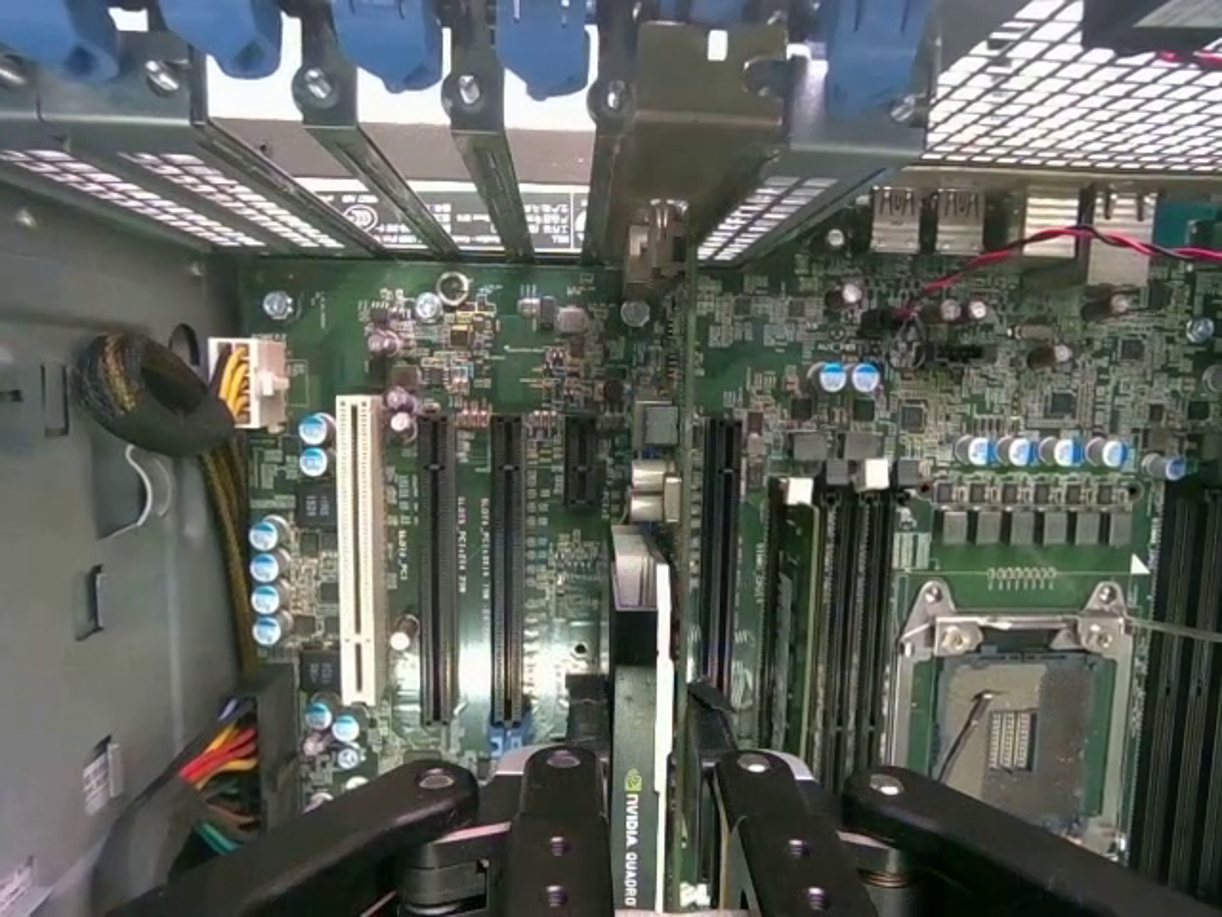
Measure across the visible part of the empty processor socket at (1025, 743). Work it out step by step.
Real size: about 4.6 cm
Edge pixels: (938, 743), (1079, 743)
Size in pixels = 1079 - 938 = 141 px
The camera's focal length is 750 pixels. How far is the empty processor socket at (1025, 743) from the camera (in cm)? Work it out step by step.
Distance = focal length * real size / size in pixels = 750 * 4.6 / 141 = 24.5 cm
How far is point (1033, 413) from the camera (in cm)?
22.4
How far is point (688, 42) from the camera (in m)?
0.101
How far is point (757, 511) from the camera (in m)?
0.222
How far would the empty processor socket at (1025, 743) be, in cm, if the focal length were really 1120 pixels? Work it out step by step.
Distance = focal length * real size / size in pixels = 1120 * 4.6 / 141 = 36.5 cm
